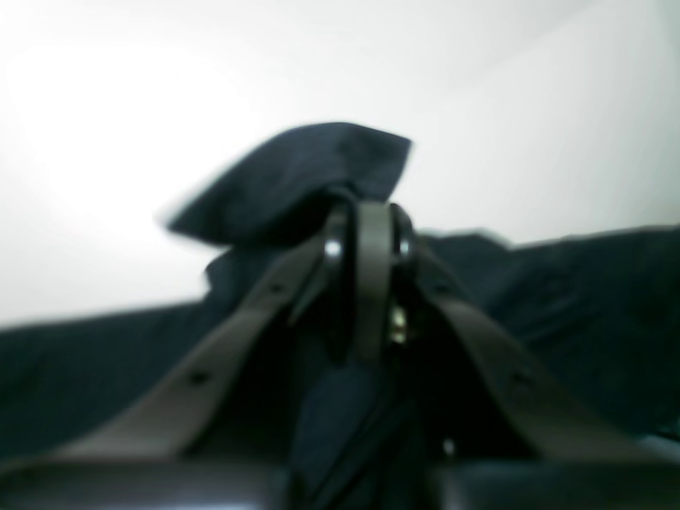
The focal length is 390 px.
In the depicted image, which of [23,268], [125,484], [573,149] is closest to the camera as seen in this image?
[125,484]

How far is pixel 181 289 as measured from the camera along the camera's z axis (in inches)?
8.51

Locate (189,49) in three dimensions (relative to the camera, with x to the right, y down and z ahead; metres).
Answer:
(-0.092, -0.126, 0.242)

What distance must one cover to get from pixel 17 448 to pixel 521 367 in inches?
8.93

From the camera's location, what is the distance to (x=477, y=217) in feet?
0.847

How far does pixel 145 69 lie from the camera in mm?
235

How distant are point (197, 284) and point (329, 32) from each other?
0.187 metres

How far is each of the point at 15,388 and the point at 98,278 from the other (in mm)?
63

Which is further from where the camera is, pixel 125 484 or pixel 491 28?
pixel 491 28

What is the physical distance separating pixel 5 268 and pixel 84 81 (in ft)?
0.365

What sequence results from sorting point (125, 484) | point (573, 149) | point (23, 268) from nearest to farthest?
1. point (125, 484)
2. point (23, 268)
3. point (573, 149)

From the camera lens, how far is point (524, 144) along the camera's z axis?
0.905 feet

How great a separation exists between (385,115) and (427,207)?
0.224 ft

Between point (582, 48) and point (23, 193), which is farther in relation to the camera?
point (582, 48)

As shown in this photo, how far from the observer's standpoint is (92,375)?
20.1 cm

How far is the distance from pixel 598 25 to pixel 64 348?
441 millimetres

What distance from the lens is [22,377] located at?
7.72 inches

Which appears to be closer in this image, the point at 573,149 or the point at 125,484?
the point at 125,484

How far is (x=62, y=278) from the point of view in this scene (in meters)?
0.208

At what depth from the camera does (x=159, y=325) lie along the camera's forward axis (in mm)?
208

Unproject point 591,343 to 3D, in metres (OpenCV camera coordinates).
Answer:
(0.154, 0.055, 0.226)

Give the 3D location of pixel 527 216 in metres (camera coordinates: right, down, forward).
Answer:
(0.133, -0.027, 0.266)

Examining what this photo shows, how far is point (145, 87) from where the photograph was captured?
233 mm
